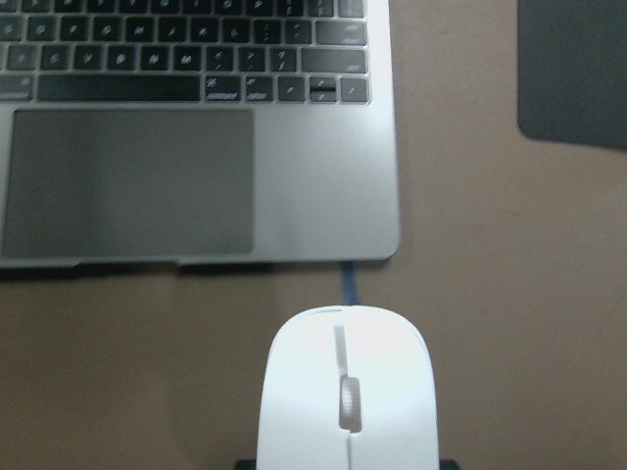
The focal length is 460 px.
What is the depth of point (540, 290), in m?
0.28
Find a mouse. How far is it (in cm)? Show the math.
Location: (349, 391)
Edges: (263, 387), (434, 387)
Apparent size = 434 − 263 = 171 px
Real size ≈ 5.5 cm
Depth = focal length × real size ÷ apparent size = 460 × 5.5 ÷ 171 = 14.8 cm
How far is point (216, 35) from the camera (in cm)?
27.8
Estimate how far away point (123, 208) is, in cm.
26.1
